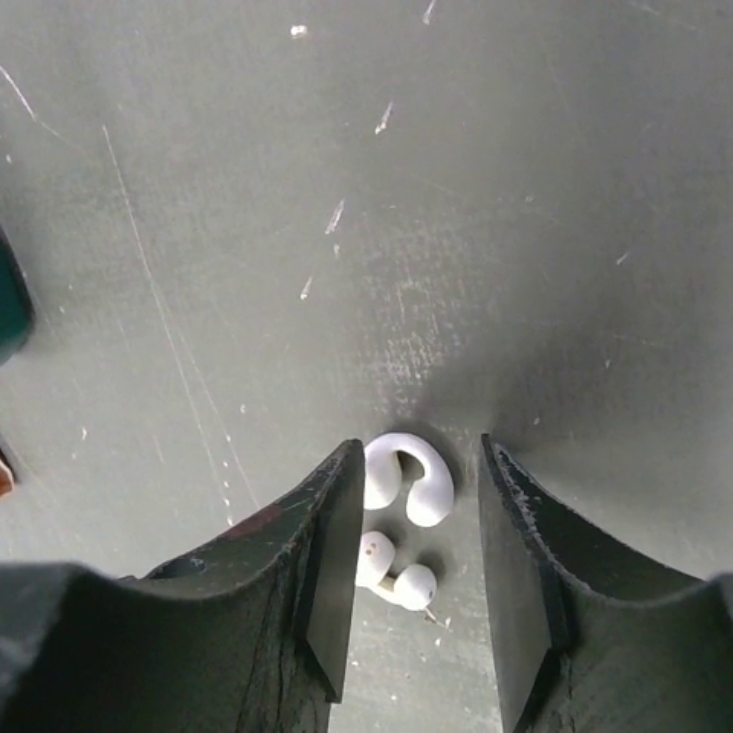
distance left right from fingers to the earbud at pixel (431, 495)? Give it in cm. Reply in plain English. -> Maybe 0.2cm to the right.
